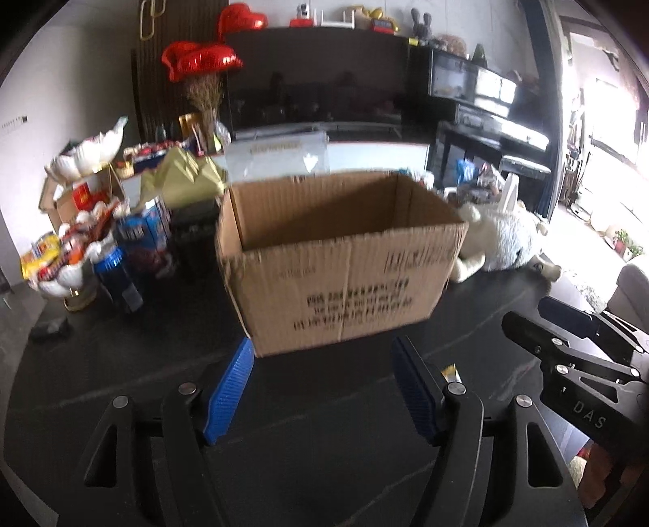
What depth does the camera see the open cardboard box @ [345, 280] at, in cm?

Close to 22.0 cm.

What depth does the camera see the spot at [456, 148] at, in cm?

Close to 162.1 cm.

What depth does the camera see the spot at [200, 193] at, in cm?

Close to 41.7 cm.

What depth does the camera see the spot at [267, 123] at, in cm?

Close to 135.9 cm.

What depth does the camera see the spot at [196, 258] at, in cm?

Close to 38.9 cm.

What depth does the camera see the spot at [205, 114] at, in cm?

Close to 116.7 cm.

